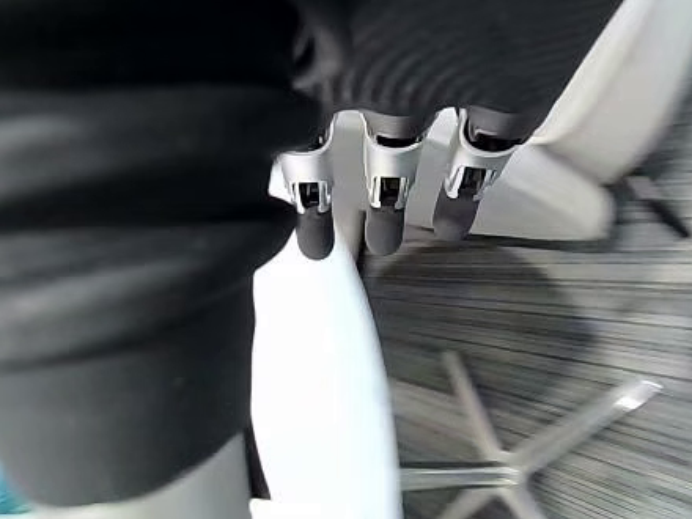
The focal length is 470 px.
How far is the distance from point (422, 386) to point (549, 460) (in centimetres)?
27.0

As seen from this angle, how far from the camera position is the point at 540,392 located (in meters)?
0.67

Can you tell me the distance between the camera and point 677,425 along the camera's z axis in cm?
53.2

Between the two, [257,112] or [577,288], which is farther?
[577,288]

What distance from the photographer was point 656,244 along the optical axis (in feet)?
1.93

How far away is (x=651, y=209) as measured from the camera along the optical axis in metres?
0.55

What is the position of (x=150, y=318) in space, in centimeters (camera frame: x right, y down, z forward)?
(-2.2, 0.7, 5.3)

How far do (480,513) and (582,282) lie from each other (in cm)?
38.6

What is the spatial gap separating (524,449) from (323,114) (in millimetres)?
663

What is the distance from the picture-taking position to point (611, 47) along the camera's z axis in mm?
367

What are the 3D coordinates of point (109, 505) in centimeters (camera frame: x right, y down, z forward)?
(-3.0, 3.2, 6.1)

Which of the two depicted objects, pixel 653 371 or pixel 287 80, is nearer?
pixel 287 80

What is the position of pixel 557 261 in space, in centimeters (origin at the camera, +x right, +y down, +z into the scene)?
(31.3, 0.4, 69.3)

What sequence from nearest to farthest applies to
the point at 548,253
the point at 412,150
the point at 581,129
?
the point at 412,150, the point at 581,129, the point at 548,253

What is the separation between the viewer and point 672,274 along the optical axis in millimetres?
567

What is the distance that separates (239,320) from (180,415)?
14mm

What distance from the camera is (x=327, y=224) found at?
15.2 centimetres

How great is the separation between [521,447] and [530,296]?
0.22 m

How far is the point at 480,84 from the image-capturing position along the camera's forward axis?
2.90 inches

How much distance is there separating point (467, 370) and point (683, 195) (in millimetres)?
392

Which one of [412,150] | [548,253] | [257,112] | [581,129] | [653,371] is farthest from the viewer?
[548,253]

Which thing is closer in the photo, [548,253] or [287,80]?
[287,80]

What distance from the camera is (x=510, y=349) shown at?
72.4cm
